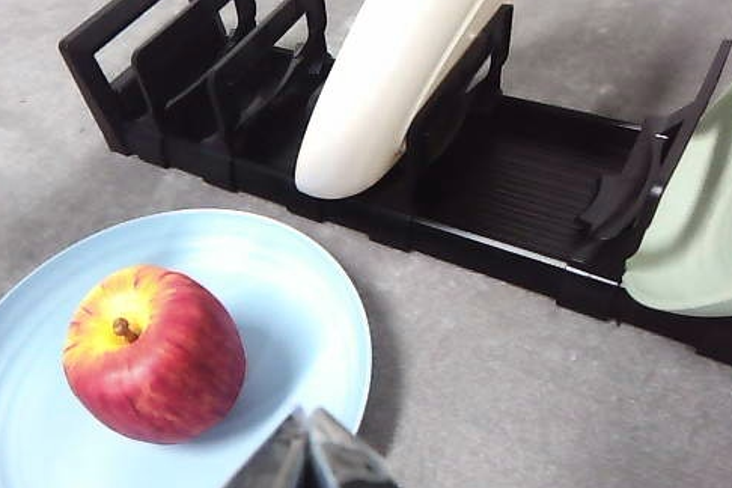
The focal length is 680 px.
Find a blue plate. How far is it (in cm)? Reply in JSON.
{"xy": [36, 481], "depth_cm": 29.8}
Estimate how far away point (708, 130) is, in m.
0.329
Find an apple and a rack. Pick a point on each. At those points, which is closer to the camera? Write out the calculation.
Apple: at (154, 360), depth: about 25.3 cm
Rack: at (535, 195), depth: about 35.2 cm
Compare the depths: 25.3 < 35.2
Closer to the camera: apple
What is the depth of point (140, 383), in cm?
25.2
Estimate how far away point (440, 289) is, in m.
0.331
